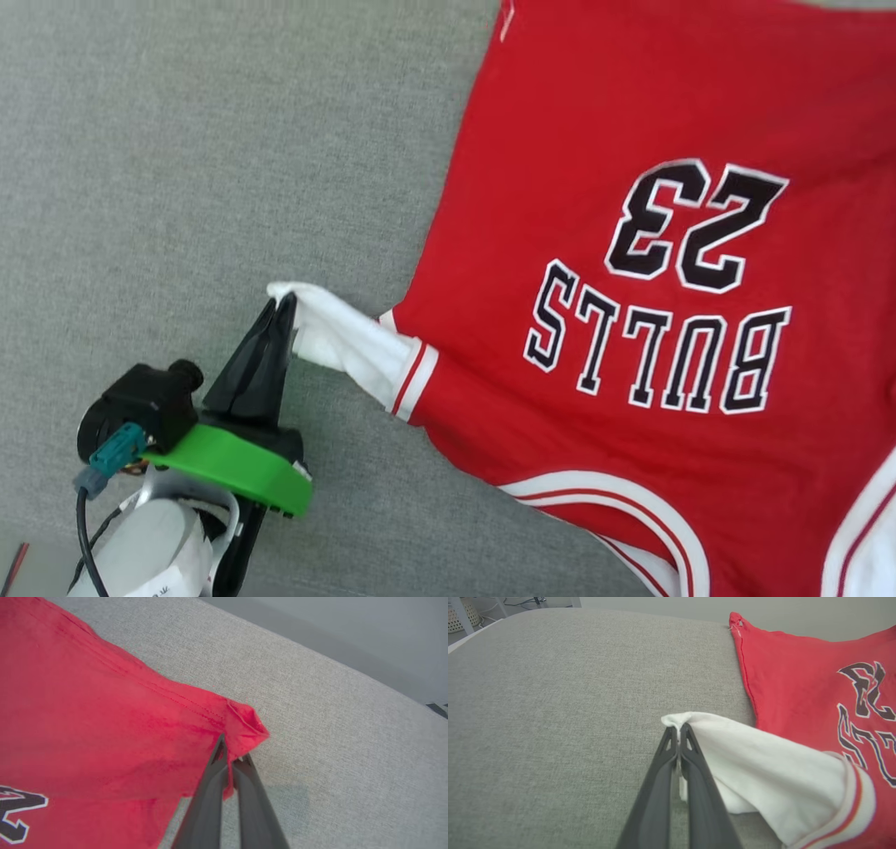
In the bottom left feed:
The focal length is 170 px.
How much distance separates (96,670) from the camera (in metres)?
0.157

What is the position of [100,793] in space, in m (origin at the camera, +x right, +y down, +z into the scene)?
(-0.104, 0.060, 0.143)

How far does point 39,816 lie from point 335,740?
0.279m

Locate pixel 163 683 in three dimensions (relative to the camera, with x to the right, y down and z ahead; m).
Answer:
(-0.056, -0.037, 0.161)

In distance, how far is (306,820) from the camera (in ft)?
0.528

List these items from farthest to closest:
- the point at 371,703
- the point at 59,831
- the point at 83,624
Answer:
1. the point at 371,703
2. the point at 83,624
3. the point at 59,831

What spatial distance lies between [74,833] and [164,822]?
2.89 inches

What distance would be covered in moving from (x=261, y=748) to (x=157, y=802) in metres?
0.106

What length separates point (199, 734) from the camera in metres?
0.159

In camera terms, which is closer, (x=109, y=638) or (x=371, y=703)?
(x=109, y=638)

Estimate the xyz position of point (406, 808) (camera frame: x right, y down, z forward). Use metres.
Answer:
(0.197, 0.092, 0.173)

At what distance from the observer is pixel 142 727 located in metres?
0.155

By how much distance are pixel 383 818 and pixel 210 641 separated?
0.845 feet

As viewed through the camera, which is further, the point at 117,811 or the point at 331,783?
the point at 331,783

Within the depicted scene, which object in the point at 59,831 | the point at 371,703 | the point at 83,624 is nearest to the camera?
the point at 59,831

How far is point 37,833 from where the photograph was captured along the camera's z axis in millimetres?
131

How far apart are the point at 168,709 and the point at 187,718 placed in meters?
0.019

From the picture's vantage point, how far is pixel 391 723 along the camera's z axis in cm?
18.8

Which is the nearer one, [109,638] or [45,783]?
[45,783]

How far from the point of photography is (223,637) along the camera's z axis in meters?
0.184

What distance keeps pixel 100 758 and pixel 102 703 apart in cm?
4.9

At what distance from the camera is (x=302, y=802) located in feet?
0.533

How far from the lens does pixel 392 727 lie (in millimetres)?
187
